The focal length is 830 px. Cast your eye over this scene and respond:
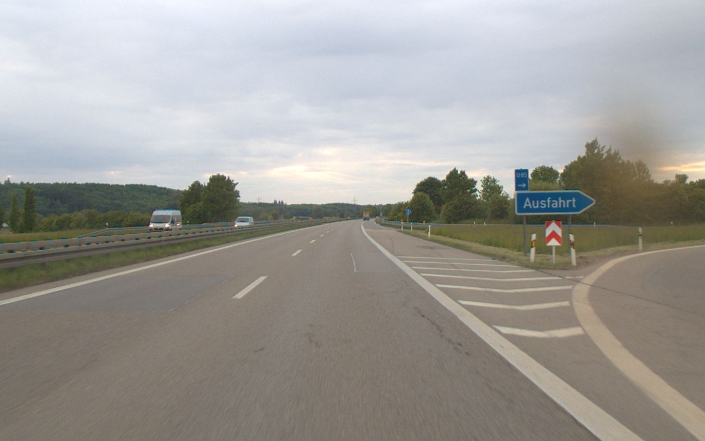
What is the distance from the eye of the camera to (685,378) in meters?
7.86

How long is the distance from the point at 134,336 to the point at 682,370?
644cm

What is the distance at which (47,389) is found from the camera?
24.1ft

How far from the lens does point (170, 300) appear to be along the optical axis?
14972 mm

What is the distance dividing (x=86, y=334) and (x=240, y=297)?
199 inches

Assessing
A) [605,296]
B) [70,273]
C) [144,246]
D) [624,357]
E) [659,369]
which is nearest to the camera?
[659,369]

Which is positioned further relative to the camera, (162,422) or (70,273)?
(70,273)

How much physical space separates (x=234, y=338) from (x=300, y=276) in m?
11.1

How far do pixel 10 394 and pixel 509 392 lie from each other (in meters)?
4.31

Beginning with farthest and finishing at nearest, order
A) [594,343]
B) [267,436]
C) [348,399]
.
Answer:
[594,343] → [348,399] → [267,436]

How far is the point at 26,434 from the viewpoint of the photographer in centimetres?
582

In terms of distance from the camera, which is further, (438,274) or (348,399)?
(438,274)

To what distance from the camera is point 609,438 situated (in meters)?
5.82

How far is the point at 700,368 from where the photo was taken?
8518 mm

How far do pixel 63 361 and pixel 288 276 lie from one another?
12.8m

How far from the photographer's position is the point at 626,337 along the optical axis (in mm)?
10700

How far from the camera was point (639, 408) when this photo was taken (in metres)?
6.73

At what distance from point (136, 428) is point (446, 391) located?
271 centimetres

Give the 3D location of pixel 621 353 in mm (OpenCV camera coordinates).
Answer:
(3041, 1438, 9389)

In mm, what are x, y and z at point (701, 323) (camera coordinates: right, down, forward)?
(5120, 1441, 12141)

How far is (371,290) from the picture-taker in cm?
1748

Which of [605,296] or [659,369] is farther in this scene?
[605,296]

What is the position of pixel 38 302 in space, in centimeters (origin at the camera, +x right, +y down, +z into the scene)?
(-556, 138, 1482)
